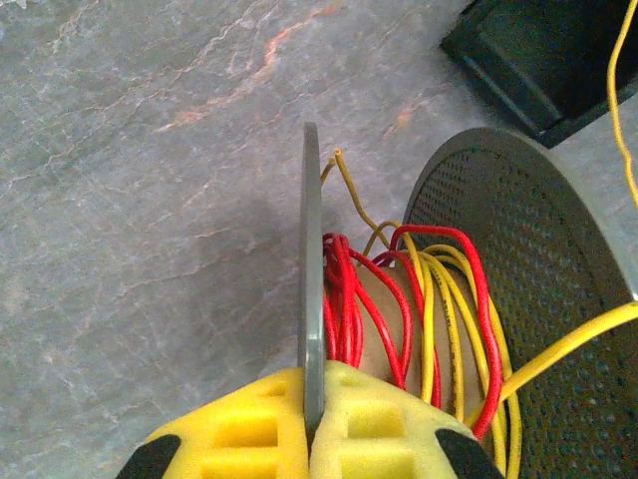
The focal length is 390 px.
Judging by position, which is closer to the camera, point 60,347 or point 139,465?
point 139,465

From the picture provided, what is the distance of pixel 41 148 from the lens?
0.256 metres

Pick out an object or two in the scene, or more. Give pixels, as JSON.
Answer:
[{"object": "cables", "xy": [344, 309]}]

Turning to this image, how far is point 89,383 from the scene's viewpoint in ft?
0.865

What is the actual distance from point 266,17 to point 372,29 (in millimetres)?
83

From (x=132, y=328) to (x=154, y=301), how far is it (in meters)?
0.023

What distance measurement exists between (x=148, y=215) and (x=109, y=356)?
10.0cm

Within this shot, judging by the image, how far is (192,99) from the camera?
0.277 metres

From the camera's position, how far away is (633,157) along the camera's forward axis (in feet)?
1.195

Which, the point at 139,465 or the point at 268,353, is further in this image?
the point at 268,353

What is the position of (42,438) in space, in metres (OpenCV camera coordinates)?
(-0.180, 0.131, 0.258)

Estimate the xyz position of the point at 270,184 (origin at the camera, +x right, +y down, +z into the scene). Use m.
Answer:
(-0.032, -0.042, 0.290)

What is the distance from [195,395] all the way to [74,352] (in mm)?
86

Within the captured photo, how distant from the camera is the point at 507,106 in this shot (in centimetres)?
29.9

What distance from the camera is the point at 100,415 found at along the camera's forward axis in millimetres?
265

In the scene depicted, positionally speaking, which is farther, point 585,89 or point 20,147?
point 585,89

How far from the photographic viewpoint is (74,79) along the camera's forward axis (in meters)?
0.260

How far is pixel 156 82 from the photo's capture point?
27.2 centimetres
